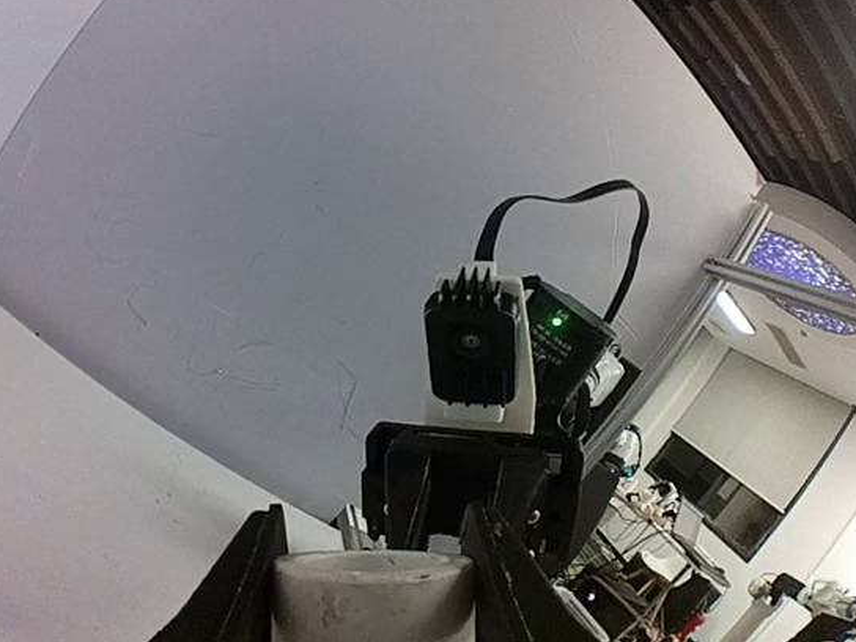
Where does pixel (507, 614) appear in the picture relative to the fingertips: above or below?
below
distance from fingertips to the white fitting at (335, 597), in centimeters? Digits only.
2.2
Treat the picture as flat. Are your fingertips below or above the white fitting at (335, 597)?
above
